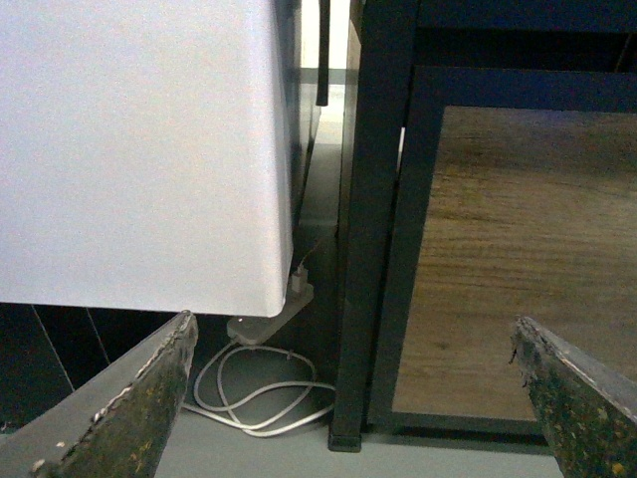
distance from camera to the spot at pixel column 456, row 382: 0.533 m
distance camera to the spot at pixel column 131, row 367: 0.075 m
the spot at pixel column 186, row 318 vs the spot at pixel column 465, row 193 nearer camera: The spot at pixel column 186, row 318
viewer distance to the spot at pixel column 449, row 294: 0.450 m
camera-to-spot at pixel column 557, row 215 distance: 0.390 m
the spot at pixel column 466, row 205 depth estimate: 0.391 m
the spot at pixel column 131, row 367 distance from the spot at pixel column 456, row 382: 0.535 m
